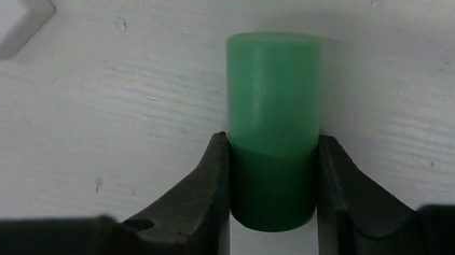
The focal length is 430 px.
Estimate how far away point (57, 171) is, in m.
0.166
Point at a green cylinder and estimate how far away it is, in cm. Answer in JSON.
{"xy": [274, 104], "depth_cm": 12.2}
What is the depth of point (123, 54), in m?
0.153
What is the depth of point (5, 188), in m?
0.171
